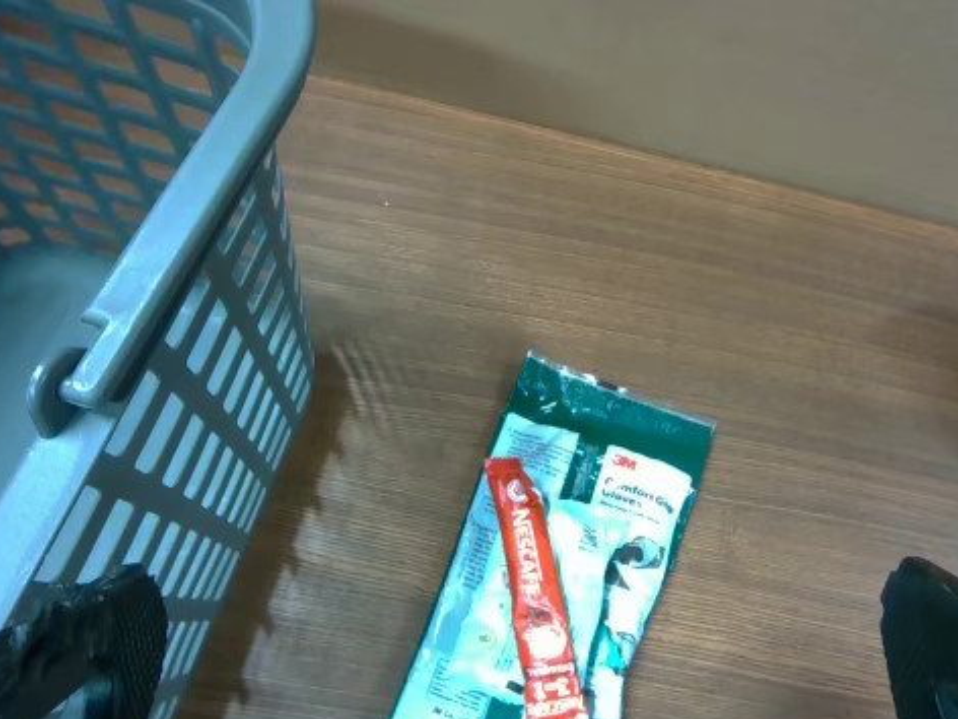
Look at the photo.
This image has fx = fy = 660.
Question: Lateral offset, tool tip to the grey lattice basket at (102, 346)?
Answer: left: 3.9in

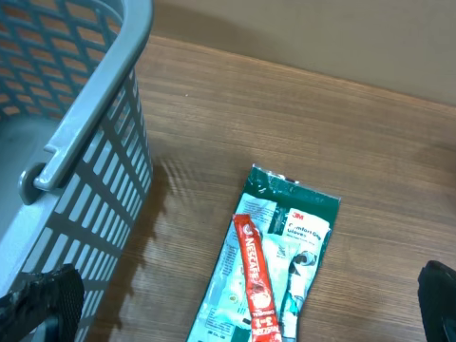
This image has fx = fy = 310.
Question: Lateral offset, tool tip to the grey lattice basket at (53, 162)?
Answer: left: 3.9in

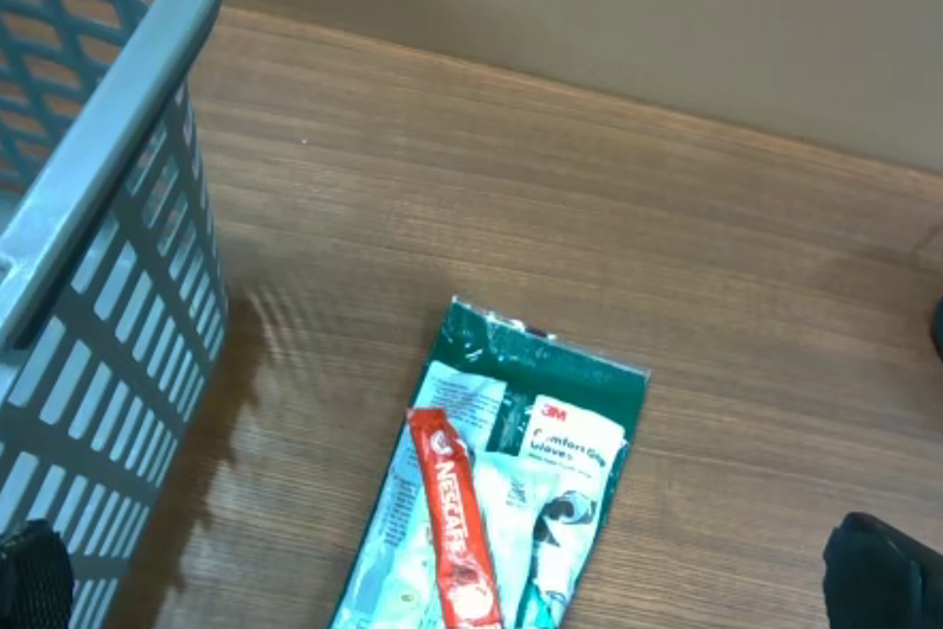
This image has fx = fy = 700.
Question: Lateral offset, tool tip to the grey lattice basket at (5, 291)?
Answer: left: 3.9in

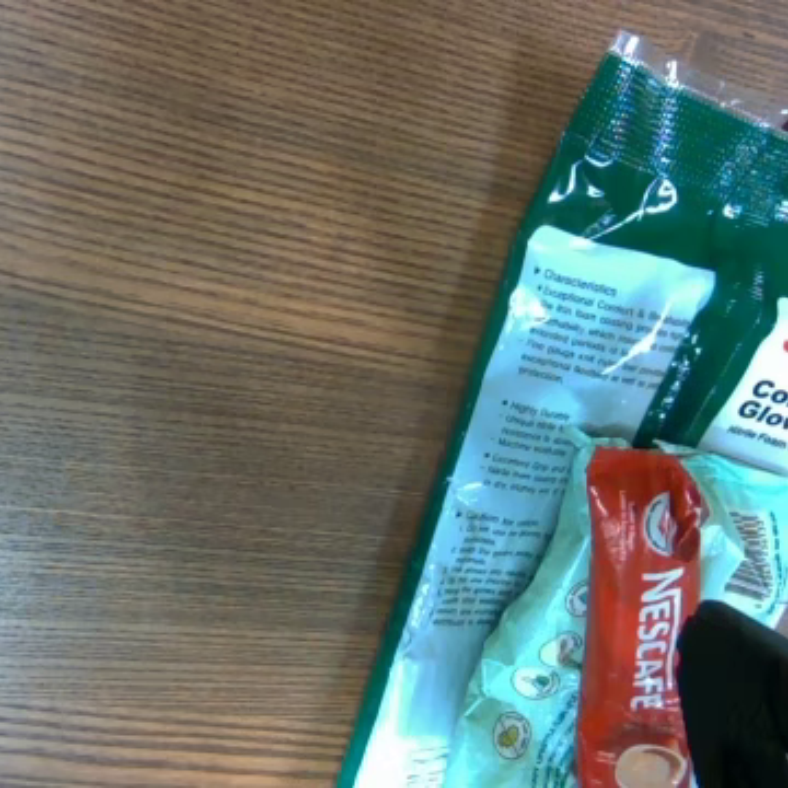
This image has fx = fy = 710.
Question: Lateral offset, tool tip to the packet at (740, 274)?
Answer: right: 4.5in

